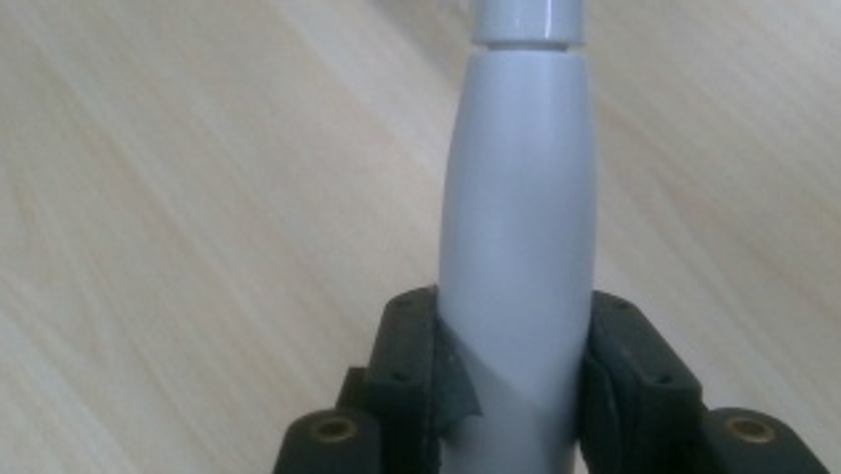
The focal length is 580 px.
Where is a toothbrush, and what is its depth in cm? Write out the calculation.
Location: (517, 219)
Edges: (437, 295), (589, 295)
Span in the image = 589 - 437 = 152 px
True span ~ 2.3 cm
Depth = focal length * true span / span in the image = 580 * 2.3 / 152 = 8.8 cm
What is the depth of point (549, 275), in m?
0.085
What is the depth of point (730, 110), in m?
0.219
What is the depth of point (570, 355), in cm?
8.9
